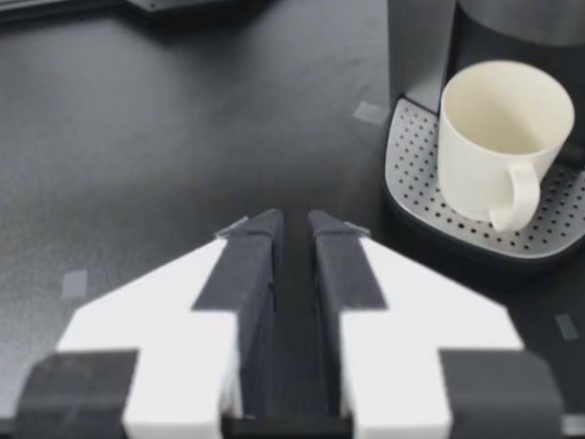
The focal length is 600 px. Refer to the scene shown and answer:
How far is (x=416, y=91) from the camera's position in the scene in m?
0.484

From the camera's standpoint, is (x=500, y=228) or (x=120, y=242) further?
(x=120, y=242)

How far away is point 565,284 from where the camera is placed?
1.433 feet

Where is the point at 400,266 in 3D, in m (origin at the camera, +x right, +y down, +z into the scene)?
(0.015, 0.007, 0.086)

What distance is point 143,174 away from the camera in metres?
0.522

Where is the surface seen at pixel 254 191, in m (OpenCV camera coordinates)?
(-0.032, -0.023, 0.503)

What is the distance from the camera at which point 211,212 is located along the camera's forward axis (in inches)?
19.49

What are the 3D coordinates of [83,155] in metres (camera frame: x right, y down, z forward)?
(-0.187, -0.057, 0.539)

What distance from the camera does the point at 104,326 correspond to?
0.224 ft

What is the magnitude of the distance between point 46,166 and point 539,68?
0.408m

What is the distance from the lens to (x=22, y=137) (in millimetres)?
557

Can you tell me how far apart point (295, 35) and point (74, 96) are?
223 mm

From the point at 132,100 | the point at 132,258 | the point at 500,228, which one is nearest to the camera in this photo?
the point at 500,228

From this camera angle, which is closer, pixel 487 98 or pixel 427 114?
pixel 487 98

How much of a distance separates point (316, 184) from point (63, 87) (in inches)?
10.90

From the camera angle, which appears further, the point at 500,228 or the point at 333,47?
the point at 333,47

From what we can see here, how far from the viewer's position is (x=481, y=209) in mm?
414

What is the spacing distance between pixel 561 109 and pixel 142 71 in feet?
1.273

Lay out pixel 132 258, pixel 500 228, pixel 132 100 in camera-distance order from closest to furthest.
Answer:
pixel 500 228 → pixel 132 258 → pixel 132 100

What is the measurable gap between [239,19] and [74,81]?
177 mm

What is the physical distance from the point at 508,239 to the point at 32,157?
1.346ft

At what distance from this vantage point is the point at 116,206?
50.6cm

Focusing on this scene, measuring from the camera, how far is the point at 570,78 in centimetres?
39.5
